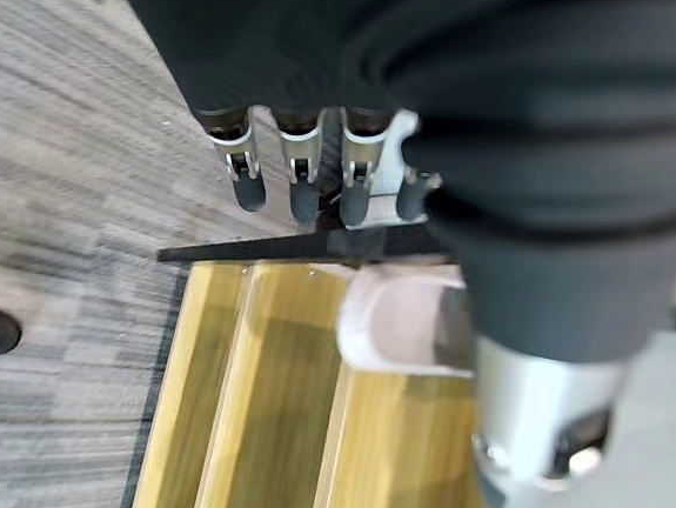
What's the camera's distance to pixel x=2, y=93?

50.6 centimetres.

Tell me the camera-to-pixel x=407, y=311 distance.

28.8 centimetres.

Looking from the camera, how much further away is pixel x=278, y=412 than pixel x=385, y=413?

11.0 centimetres.

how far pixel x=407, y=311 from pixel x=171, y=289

47.4 centimetres.

